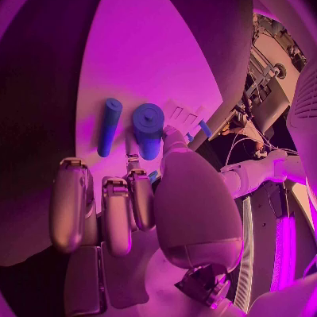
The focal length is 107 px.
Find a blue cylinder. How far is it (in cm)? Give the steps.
Position in the image: (109, 127)
Endpoints: (104, 157), (115, 99)
Apparent size = √((115 − 104)² + (157 − 99)²) = 59 px
Real size ≈ 4.9 cm
Distance = focal length × real size ÷ apparent size = 107 × 4.9 ÷ 59 = 8.9 cm
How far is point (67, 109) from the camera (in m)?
0.061
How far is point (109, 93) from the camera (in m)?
0.074
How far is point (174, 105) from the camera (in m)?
0.132
